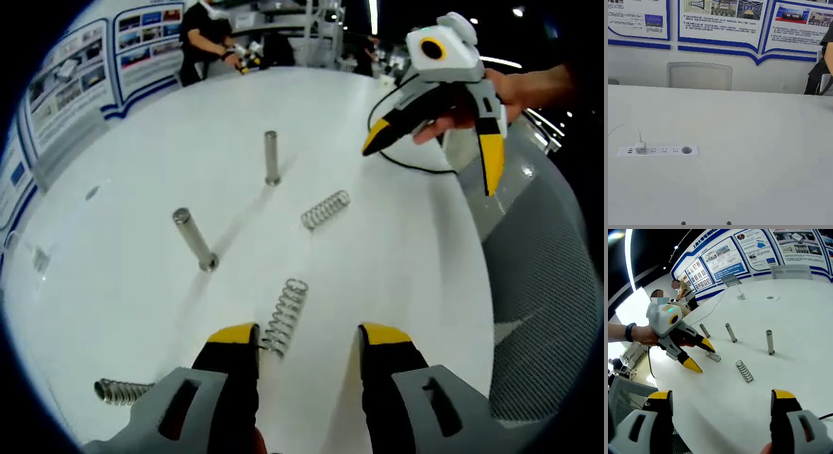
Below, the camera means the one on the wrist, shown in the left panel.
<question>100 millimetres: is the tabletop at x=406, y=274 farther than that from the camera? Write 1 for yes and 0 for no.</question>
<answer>1</answer>
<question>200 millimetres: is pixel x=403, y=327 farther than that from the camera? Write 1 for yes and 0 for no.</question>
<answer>0</answer>
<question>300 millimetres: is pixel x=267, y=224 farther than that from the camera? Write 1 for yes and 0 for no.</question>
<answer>0</answer>
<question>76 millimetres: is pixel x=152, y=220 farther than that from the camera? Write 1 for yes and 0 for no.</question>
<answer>1</answer>
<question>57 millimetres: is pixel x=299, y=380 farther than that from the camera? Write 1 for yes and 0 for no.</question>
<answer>1</answer>
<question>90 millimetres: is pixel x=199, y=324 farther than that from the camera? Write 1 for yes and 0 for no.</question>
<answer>1</answer>
